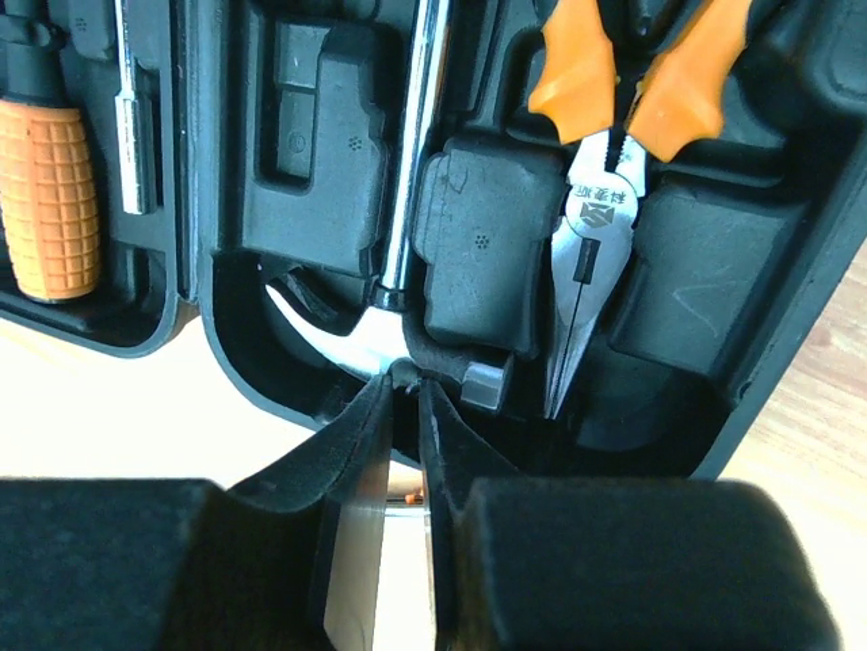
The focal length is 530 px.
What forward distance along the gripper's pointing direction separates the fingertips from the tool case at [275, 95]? Moving straight along its axis, the tool tip reaches the level of the tool case at [275, 95] after 3.3 centimeters.
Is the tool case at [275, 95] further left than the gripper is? yes
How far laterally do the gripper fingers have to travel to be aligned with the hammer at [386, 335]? Laterally, the hammer at [386, 335] lies away from the gripper tips by 0.4 centimeters to the left.
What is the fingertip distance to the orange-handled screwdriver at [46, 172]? The Euclidean distance from the gripper fingertips to the orange-handled screwdriver at [46, 172] is 12.2 centimeters.
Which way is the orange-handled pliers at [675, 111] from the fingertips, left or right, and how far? The horizontal offset in the image from the tool tip to the orange-handled pliers at [675, 111] is 5.0 centimeters to the right.
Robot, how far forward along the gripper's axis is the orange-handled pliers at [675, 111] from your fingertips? The along-axis distance from the fingertips to the orange-handled pliers at [675, 111] works out to 0.7 centimeters.
